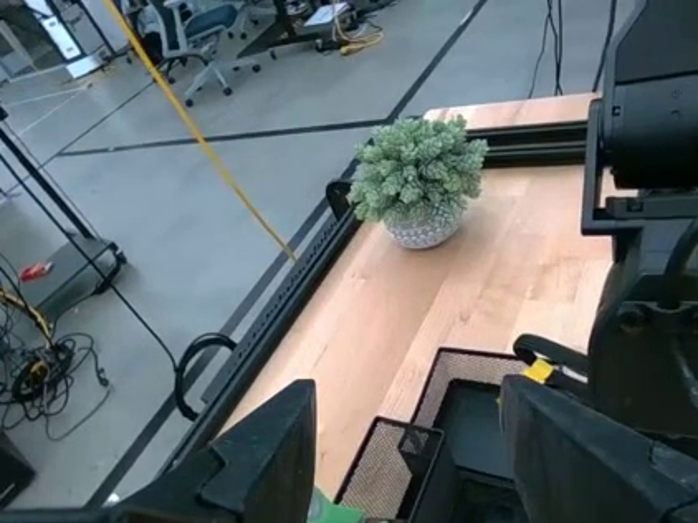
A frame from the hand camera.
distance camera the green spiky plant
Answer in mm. 566
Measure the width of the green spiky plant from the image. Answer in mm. 133
